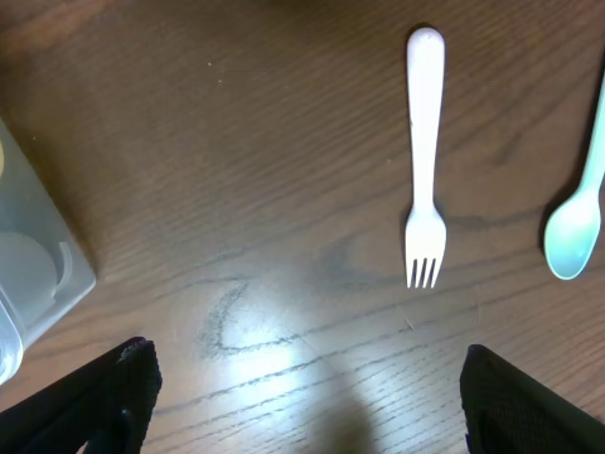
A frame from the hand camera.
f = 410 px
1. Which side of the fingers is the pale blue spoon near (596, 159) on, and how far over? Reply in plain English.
Measured sideways from the fingers, the position of the pale blue spoon near (596, 159) is 7.0 inches right.
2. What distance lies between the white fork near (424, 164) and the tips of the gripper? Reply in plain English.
The Euclidean distance from the gripper fingertips to the white fork near (424, 164) is 7.4 inches.
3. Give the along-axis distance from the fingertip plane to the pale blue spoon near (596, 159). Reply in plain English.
Projected onto the approach axis, the distance from the fingertips to the pale blue spoon near (596, 159) comes to 6.7 inches.
